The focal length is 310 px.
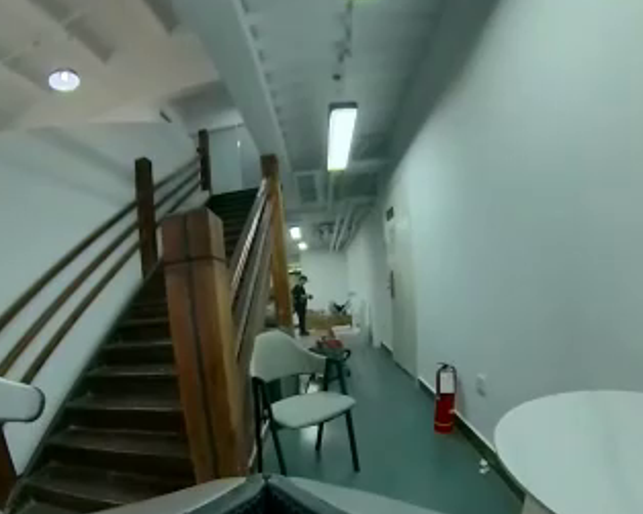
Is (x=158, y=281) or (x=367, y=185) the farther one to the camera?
(x=367, y=185)

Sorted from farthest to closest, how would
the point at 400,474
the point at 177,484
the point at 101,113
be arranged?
the point at 101,113
the point at 400,474
the point at 177,484

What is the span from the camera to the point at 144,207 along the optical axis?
3.069m

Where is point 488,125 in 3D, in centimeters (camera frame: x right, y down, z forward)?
(82.5, -66.5, 149.6)

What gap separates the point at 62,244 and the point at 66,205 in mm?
341

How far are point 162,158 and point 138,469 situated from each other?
3.725 meters

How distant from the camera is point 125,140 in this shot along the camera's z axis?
2.969 meters

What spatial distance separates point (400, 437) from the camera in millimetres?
1824

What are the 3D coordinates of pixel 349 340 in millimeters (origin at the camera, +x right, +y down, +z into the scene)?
(475, 1351, 4981)

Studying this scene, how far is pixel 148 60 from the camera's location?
11.180 ft

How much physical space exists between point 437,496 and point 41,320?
2481 mm

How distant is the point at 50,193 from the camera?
1.792 meters

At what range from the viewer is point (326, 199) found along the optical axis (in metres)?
5.055

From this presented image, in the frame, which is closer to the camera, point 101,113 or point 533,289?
point 533,289

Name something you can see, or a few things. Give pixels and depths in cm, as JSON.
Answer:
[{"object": "chair", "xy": [302, 398], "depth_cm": 153.5}, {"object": "red fire extinguisher", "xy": [443, 398], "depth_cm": 183.1}]

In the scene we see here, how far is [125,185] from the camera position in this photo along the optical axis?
285.5 centimetres

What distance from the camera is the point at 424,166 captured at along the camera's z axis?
8.303 ft

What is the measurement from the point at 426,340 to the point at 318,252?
296.0cm
